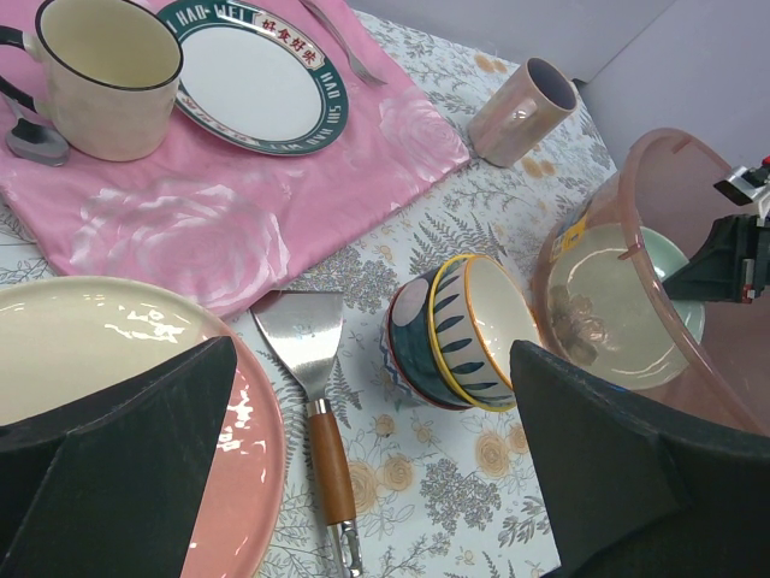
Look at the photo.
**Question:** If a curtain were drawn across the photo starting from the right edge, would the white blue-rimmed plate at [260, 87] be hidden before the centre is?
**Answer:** no

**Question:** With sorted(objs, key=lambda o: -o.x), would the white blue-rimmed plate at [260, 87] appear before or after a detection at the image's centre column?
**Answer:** after

